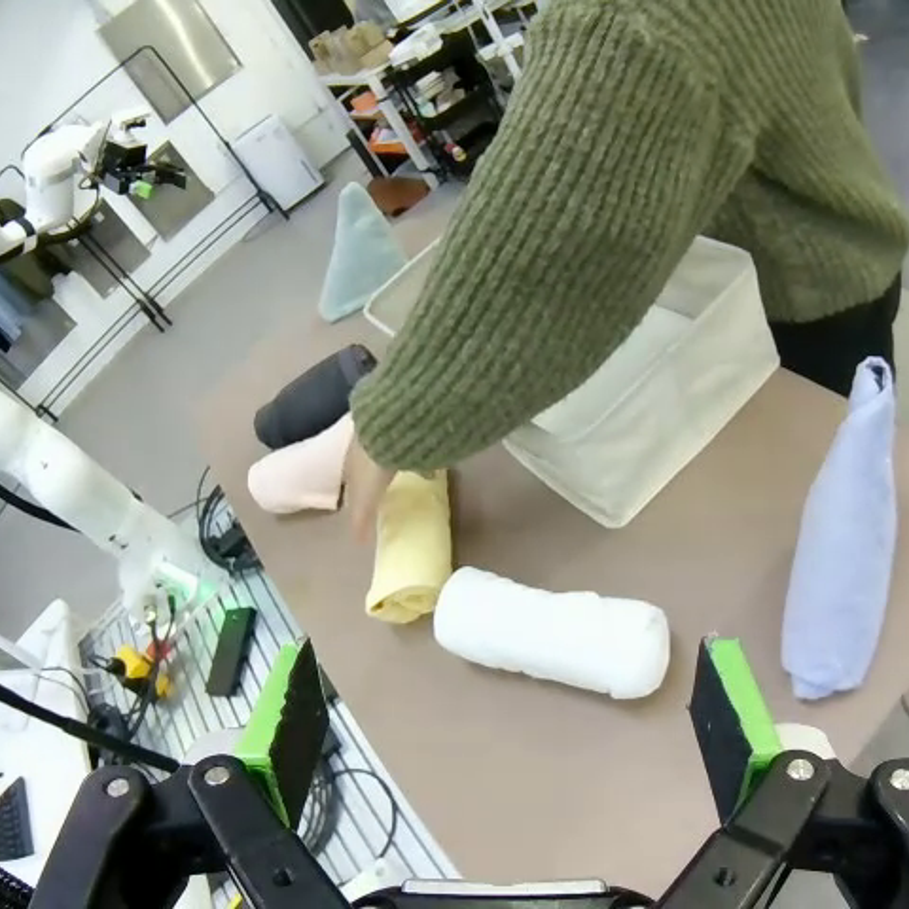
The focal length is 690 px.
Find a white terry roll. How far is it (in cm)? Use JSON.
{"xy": [603, 644], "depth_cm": 54.5}
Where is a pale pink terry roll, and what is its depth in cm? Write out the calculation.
Position in the image: (296, 478)
Opposite edges: (294, 443), (329, 510)
Span in pixels = √((329 - 294)² + (510 - 443)²) = 76 px
Real span ≈ 9.9 cm
Distance = focal length · real span / span in pixels = 690 · 9.9 / 76 = 89.9 cm
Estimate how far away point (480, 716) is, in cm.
63.5
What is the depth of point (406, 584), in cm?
66.8
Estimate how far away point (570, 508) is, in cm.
73.1
